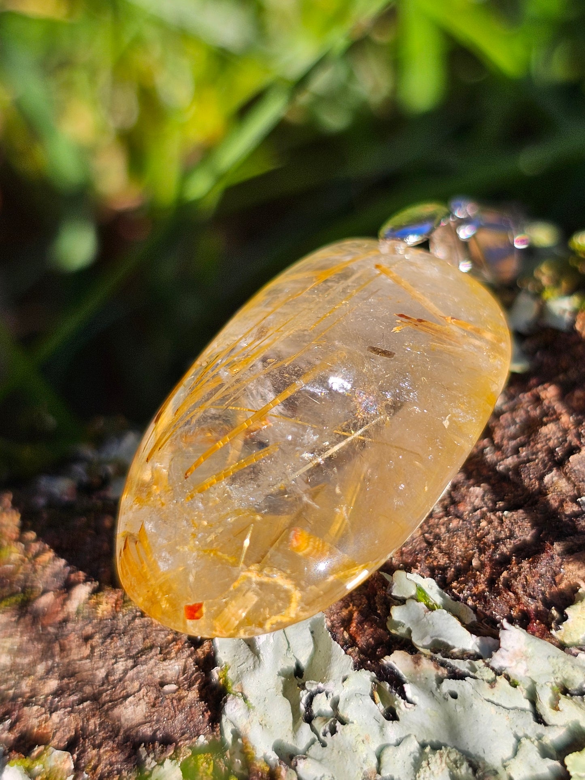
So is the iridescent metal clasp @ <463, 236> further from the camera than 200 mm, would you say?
nope
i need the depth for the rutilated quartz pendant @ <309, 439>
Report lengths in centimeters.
The z-distance from the camera to the rutilated quartz pendant @ <309, 439> is 4.9 cm.
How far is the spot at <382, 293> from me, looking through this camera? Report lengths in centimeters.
In this image, the depth of the spot at <382, 293> is roughly 5.4 cm.
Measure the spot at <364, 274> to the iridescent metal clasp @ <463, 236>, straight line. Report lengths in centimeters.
Taking depth into account, the spot at <364, 274> and the iridescent metal clasp @ <463, 236> are 1.2 cm apart.
